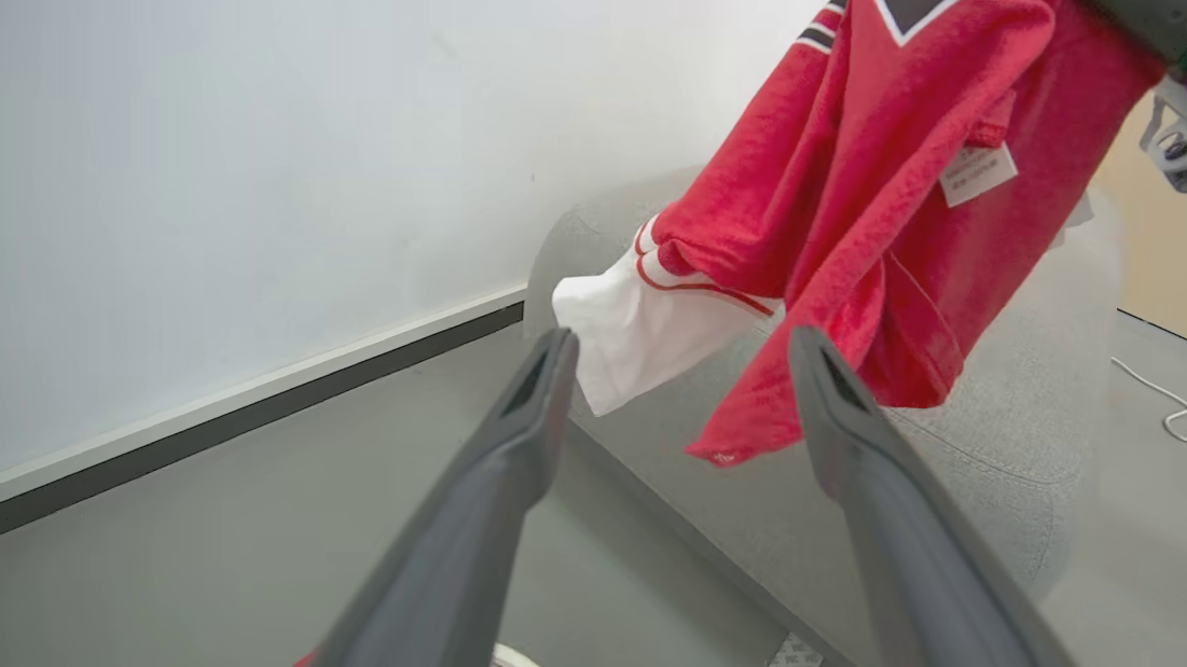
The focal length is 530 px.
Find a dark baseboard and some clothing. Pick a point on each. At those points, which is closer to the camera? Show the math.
Dark baseboard: pixel (163, 453), depth ~ 56.2 cm
Clothing: pixel (943, 65), depth ~ 14.9 cm
Depths: 14.9 < 56.2
Closer to the camera: clothing
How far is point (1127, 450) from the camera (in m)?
0.93
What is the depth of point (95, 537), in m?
0.49
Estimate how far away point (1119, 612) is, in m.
0.65
